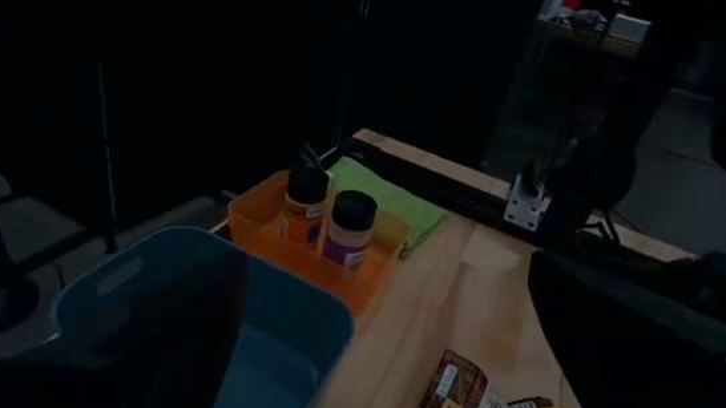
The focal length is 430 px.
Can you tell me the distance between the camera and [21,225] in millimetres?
1657

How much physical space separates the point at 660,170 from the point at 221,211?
3.48 m

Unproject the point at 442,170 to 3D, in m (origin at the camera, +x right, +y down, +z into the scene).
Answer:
(0.149, -0.063, 0.812)

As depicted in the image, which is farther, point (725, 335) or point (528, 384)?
point (528, 384)

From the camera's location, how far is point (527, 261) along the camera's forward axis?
630mm

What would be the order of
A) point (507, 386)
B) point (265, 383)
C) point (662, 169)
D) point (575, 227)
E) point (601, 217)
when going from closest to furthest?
point (265, 383)
point (507, 386)
point (575, 227)
point (601, 217)
point (662, 169)

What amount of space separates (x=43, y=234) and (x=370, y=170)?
1.57m

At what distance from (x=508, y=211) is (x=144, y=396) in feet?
2.24

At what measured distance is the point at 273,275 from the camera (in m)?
0.39

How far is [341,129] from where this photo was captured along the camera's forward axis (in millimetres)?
1720

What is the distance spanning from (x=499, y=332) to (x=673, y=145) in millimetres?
4479

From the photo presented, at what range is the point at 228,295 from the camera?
3.58 inches

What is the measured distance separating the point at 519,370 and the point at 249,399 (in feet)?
0.90

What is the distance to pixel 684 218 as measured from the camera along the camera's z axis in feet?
9.41

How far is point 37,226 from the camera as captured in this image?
5.473 ft

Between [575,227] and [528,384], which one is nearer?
[528,384]

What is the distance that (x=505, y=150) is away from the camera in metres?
2.78

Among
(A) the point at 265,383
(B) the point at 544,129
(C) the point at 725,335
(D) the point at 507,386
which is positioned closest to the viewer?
(C) the point at 725,335

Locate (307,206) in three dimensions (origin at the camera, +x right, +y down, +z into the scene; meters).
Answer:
(-0.060, 0.003, 0.467)

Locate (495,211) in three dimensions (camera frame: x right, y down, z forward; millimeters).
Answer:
(213, 13, 695)

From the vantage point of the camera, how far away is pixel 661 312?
7.3 cm

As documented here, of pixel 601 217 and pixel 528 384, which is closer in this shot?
pixel 528 384

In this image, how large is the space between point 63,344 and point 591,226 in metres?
0.77
